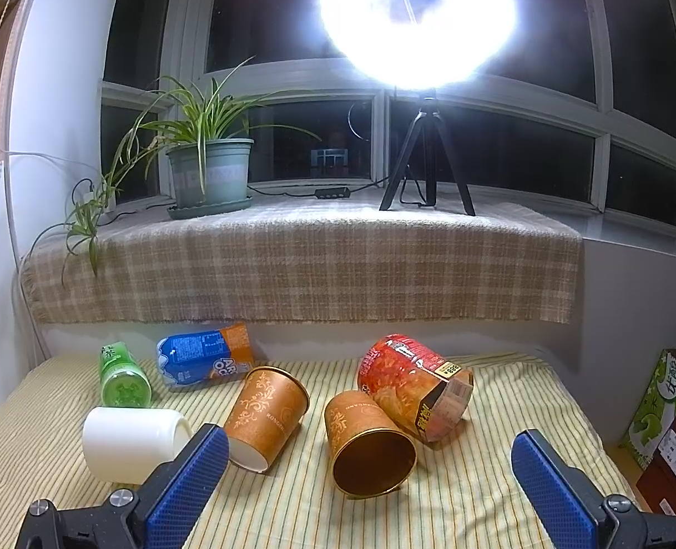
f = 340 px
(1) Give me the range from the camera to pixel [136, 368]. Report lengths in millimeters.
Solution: ~350 millimeters.
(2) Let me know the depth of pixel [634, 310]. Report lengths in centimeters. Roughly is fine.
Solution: ~41 centimeters.
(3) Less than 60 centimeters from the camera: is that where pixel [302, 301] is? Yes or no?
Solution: Yes.
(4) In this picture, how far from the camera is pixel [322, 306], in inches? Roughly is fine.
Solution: ~17 inches.
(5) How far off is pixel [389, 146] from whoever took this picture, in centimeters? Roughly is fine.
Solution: ~108 centimeters.
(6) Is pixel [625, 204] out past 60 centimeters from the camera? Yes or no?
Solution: Yes.
